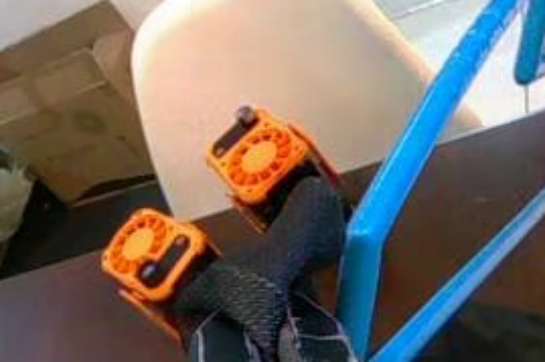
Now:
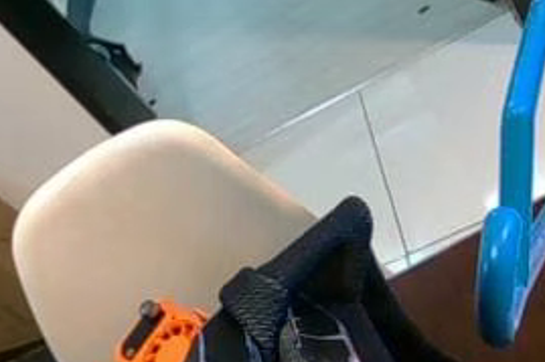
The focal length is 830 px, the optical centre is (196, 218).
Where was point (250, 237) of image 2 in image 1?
[363, 81]
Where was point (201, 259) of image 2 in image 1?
[310, 96]
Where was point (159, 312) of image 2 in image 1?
[254, 118]
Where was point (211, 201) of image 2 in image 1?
[331, 37]
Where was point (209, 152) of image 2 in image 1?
out of view
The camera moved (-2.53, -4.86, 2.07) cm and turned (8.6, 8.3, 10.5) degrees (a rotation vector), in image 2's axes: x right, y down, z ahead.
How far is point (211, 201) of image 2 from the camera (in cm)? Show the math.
Match in image 1: (331, 37)
Lens distortion: small
Corrected for the turn = (331, 37) rotated by (-8.6, -8.3, -10.5) degrees = (186, 155)
Parallax in y = 155 - 201 = -46 px
Pixels from centre = 155 - 218 = -63 px
Depth = (focal length × move down - pixels from centre × move ahead) / parallax = (830 × (-4.86) - (-63) × 2.07) / (-46) = (-4033.8 - (-130.41)) / (-46) = -3903.39 / (-46) = 84.9 cm
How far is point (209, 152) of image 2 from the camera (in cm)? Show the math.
Match in image 1: out of view, so can't triangulate
Depth ≈ 81.3 cm
